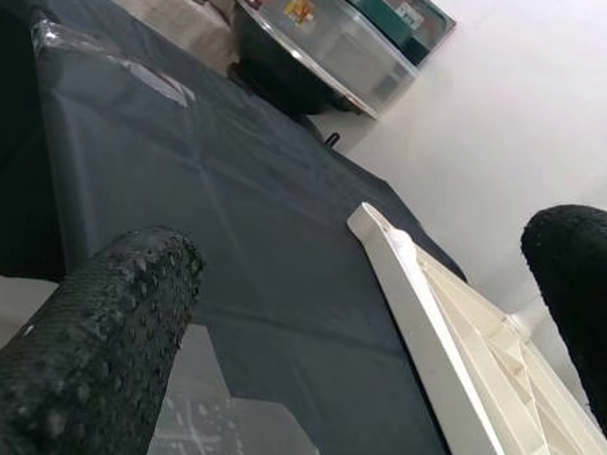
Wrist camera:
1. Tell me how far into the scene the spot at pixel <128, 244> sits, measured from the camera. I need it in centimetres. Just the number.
8.7
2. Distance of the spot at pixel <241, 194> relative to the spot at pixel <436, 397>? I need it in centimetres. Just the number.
27.0
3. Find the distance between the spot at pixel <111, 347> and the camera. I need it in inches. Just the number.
2.8
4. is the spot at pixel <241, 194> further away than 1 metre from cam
no
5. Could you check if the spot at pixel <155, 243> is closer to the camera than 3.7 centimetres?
no
